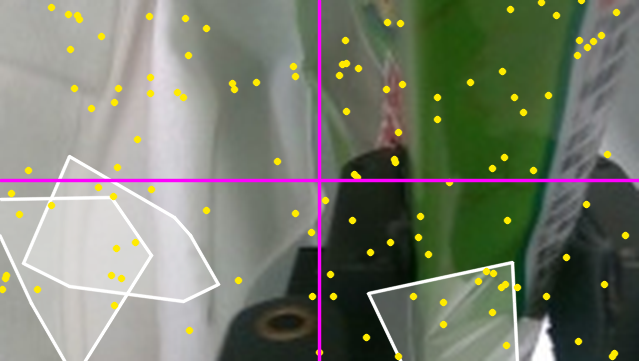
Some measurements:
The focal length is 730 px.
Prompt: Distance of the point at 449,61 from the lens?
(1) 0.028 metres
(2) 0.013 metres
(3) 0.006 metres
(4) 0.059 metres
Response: (4) 0.059 metres

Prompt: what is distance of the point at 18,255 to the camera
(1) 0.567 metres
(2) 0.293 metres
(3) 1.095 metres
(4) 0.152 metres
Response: (4) 0.152 metres

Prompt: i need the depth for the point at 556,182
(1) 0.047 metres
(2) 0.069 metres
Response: (2) 0.069 metres

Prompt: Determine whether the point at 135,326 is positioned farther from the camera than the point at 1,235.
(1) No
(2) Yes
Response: (2) Yes

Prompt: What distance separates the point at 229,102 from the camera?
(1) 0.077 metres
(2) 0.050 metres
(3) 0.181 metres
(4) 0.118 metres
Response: (3) 0.181 metres

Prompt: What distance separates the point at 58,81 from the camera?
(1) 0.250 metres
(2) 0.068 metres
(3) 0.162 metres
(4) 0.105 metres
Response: (3) 0.162 metres

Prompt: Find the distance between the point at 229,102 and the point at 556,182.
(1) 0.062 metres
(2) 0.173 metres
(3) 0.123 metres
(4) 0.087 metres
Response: (3) 0.123 metres

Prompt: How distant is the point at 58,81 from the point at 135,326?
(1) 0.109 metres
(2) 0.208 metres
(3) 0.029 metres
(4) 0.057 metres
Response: (4) 0.057 metres

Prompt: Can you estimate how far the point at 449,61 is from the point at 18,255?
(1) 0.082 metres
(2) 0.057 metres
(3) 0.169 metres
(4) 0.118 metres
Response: (4) 0.118 metres

